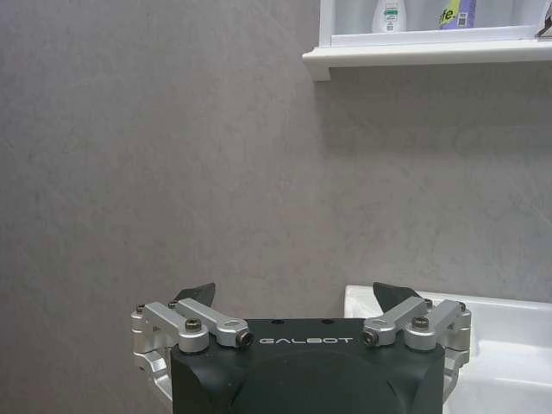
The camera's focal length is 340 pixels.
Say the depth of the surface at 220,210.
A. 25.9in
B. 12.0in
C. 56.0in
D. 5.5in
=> A.
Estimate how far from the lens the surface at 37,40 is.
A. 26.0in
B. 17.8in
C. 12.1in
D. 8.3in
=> A.
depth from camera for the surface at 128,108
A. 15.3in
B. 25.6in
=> B.
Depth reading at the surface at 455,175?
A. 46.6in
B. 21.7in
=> B.
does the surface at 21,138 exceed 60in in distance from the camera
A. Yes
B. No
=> B.
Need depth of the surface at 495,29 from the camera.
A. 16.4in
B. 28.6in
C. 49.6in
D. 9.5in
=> A.
